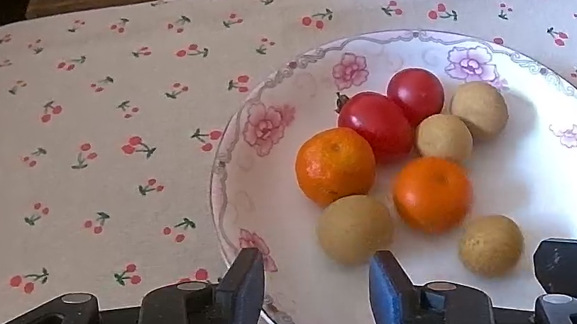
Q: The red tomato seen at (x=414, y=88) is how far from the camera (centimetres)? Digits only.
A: 25
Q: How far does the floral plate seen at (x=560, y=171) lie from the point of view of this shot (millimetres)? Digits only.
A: 238
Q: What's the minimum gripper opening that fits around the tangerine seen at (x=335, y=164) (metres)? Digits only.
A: 0.03
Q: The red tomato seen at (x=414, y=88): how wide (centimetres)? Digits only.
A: 2
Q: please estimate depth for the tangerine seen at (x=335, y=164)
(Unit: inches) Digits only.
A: 9
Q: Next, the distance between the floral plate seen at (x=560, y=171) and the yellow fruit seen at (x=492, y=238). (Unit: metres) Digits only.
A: 0.06
